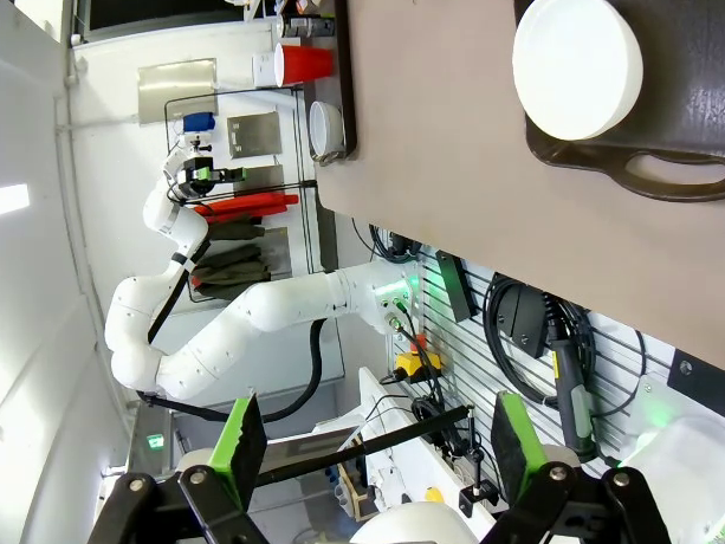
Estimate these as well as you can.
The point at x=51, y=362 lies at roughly 2.6 metres from the camera.
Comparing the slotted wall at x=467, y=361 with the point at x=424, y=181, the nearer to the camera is the point at x=424, y=181.
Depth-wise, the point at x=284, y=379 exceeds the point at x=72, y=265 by 1.4 metres.
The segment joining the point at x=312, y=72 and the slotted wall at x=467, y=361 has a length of 0.7 metres.
